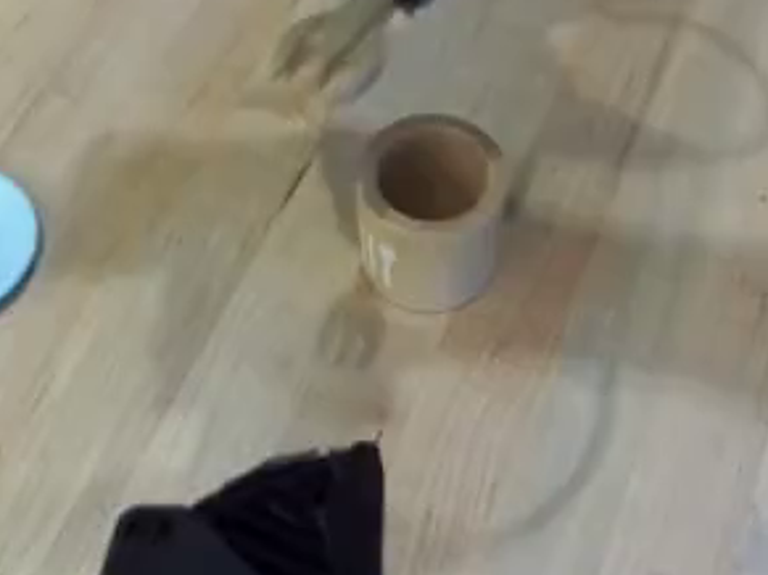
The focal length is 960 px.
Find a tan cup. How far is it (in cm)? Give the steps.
Pixel: (431, 180)
Opposite edges: (434, 117), (434, 309)
Apparent size = 309 - 117 = 192 px
Real size ≈ 7.6 cm
Depth = focal length · real size / apparent size = 960 · 7.6 / 192 = 38.0 cm
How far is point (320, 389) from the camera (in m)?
0.39
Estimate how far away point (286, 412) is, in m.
0.39
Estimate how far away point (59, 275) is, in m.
0.42
